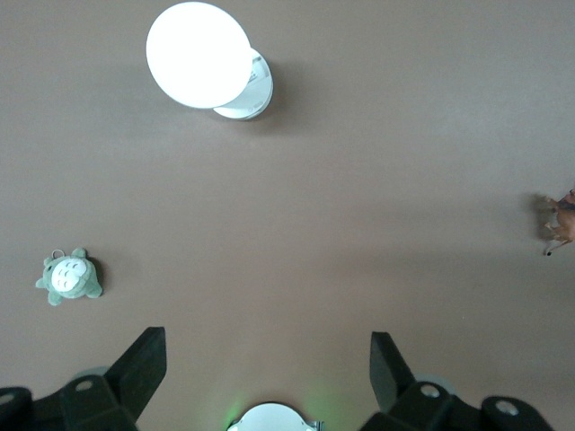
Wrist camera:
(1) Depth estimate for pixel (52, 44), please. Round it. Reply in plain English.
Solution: Pixel (52, 44) lies at roughly 0.60 meters from the camera.
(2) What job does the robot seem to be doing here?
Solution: Its open gripper is over a surface with a few scattered items, but it isn't holding anything, so the exact task isn't clear.
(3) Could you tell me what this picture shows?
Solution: Black gripper fingers reach in over a plain grey-brown surface with a white round-headed object, a small pale green plush toy, part of a brown animal figure at the right edge, and a white rounded object at the bottom with a green glow around it.
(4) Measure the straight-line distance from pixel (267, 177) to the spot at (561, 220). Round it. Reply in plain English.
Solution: Between pixel (267, 177) and the spot at (561, 220), the distance is 0.52 meters.
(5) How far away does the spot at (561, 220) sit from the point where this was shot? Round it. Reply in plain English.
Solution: The camera depth at the spot at (561, 220) is 0.60 meters.
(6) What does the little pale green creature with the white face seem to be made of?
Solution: soft plush fabric
